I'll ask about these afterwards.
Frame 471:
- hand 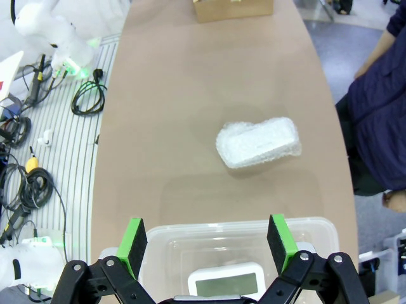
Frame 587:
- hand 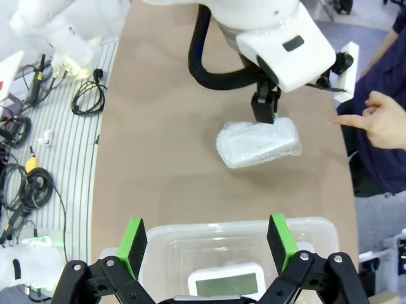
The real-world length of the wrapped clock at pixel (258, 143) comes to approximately 15.7 cm.
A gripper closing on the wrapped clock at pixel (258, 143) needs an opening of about 7.5 cm.
